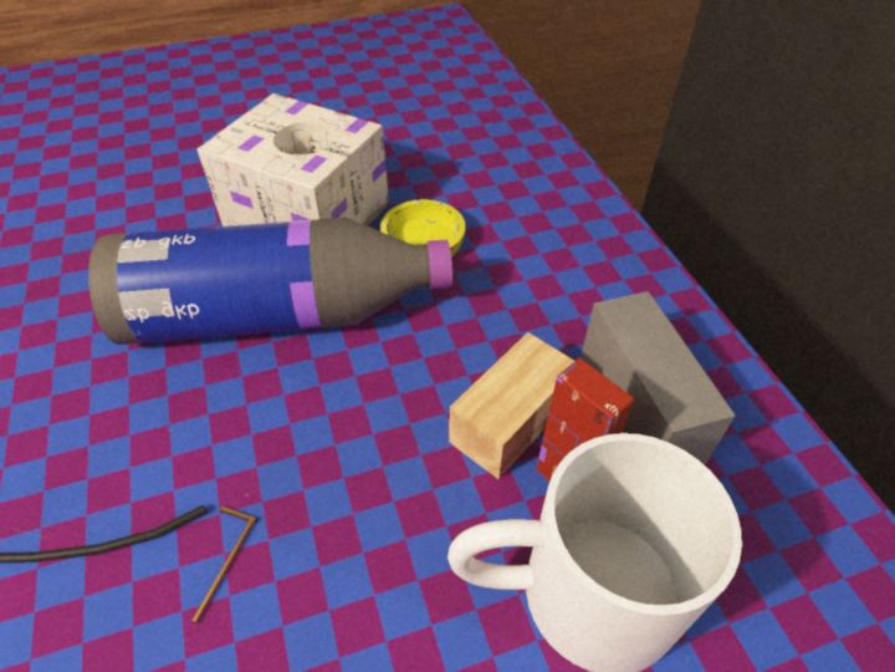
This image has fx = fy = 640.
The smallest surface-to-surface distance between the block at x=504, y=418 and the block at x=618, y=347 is 0.8 inches.
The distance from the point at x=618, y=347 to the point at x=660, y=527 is 3.7 inches.
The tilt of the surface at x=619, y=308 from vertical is 90 deg.
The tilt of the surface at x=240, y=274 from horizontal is 41 deg.
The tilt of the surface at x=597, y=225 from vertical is 90 deg.
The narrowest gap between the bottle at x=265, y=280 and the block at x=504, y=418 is 2.4 inches.
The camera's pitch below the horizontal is 49 deg.
